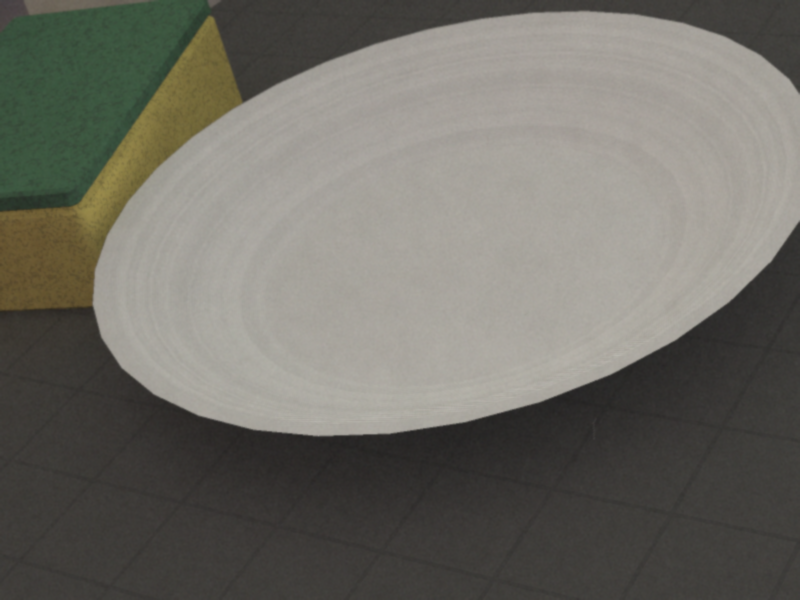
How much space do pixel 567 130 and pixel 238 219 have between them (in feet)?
0.308

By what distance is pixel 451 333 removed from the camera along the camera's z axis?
412 millimetres

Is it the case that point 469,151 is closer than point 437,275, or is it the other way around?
point 437,275

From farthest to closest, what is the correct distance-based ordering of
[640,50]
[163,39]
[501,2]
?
[501,2] > [163,39] > [640,50]

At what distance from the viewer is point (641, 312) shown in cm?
39.3

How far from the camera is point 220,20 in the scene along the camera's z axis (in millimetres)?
603

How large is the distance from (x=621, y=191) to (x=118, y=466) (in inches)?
5.78

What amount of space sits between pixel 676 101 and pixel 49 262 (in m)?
0.174

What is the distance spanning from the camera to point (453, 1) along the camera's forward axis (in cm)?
57.0

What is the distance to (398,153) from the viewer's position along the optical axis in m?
0.484

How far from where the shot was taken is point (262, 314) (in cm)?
43.8

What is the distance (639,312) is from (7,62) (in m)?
0.227

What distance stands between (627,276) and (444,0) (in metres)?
0.189

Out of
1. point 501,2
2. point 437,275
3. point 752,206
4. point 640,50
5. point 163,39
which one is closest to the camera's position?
point 752,206

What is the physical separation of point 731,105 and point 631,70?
0.040 metres

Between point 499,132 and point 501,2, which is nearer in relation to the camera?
point 499,132

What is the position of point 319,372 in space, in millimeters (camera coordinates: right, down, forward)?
(-19, 18, 412)

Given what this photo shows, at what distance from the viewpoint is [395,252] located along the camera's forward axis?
0.447 metres

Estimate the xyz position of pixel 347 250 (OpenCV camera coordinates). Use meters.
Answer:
(-0.014, -0.013, 0.453)

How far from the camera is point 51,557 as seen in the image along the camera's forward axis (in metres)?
0.387

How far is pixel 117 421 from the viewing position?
42.3cm

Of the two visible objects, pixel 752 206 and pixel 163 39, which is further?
pixel 163 39

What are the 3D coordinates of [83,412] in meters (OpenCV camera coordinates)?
(-0.080, 0.028, 0.430)
